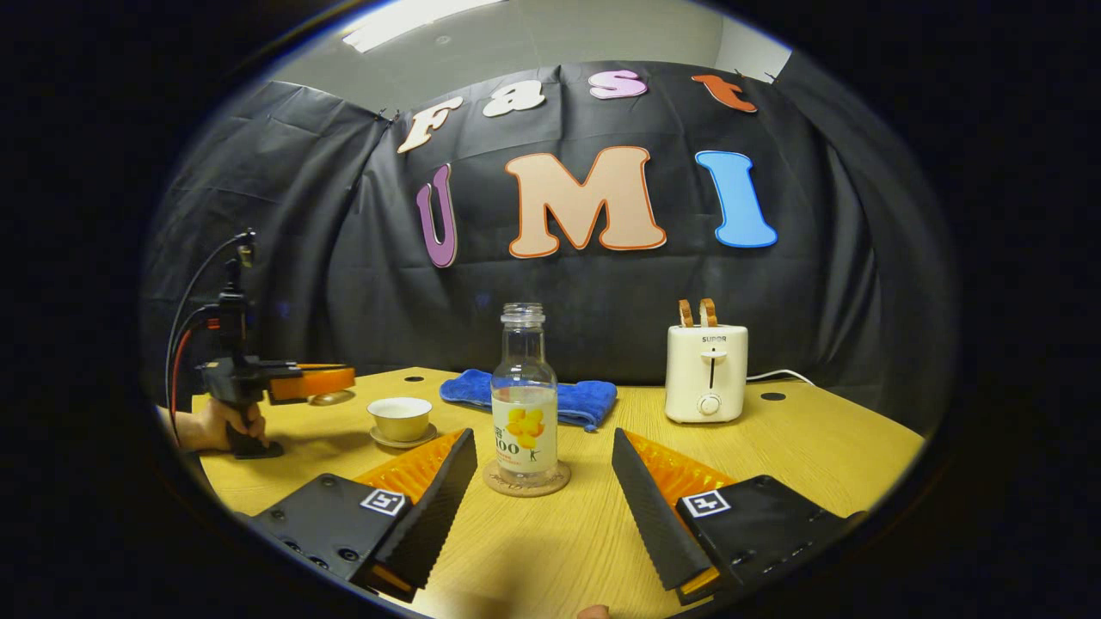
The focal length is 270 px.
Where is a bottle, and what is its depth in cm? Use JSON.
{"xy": [525, 381], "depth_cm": 24.3}
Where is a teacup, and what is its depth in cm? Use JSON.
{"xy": [399, 413], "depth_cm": 30.7}
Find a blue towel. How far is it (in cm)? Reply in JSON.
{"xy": [587, 398], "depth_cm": 47.4}
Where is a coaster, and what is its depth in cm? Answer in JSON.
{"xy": [491, 474], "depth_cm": 26.7}
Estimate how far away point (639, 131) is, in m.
0.586
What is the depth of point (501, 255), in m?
0.734
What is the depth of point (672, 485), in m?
0.087
